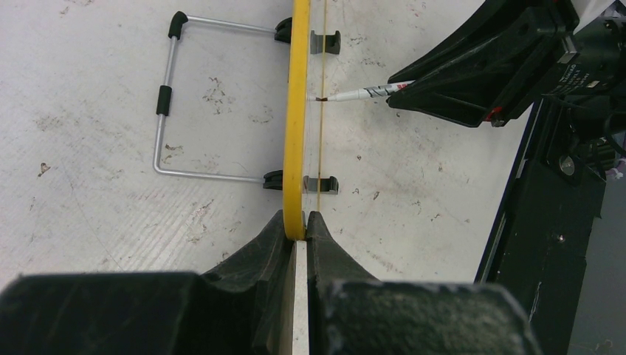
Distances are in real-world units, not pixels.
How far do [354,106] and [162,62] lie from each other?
0.199 m

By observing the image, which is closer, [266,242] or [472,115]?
[266,242]

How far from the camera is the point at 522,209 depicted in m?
0.408

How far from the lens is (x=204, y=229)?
0.924 feet

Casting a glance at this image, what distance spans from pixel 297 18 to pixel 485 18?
0.202 meters

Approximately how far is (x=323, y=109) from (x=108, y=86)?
7.98 inches

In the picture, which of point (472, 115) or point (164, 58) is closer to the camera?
point (472, 115)

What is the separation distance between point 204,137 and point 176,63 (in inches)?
2.98

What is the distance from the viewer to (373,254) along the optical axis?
1.086 ft

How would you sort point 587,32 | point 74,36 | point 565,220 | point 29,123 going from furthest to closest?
point 565,220 → point 74,36 → point 29,123 → point 587,32

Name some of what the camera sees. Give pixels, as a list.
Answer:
- wire stand (168,97)

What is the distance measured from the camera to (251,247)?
98 mm

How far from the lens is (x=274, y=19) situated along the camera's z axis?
0.344 m

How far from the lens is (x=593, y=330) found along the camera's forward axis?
1.357 feet

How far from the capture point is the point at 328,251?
0.095 meters

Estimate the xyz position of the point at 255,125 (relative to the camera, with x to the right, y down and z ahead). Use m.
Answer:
(-0.055, -0.055, 0.315)

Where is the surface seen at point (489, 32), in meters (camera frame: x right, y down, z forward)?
(0.135, -0.113, 0.240)

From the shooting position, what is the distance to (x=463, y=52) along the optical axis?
25.4 cm
